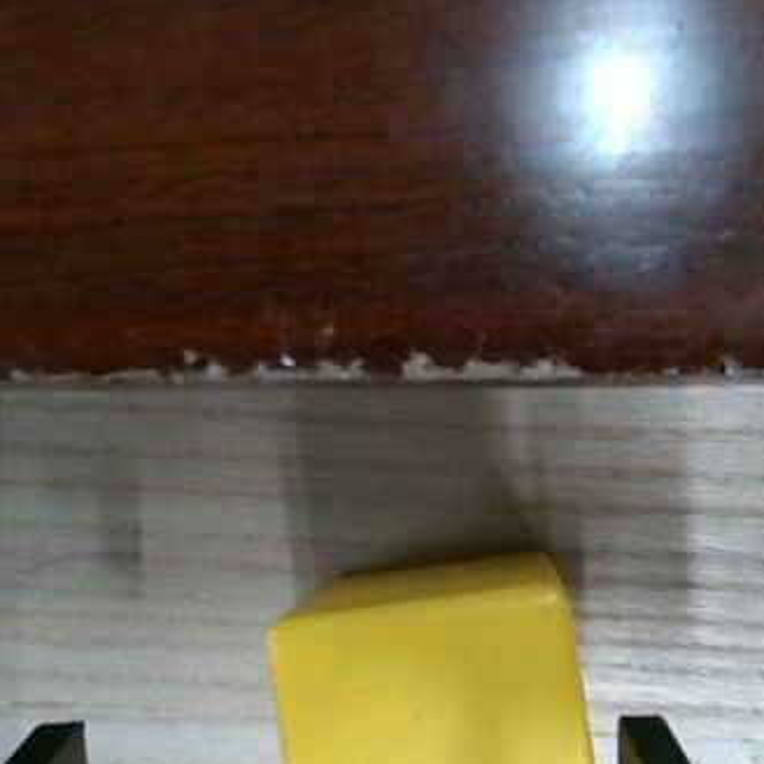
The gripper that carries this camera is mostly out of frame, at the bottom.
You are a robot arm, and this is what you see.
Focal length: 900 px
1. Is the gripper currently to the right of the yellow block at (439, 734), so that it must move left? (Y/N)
N
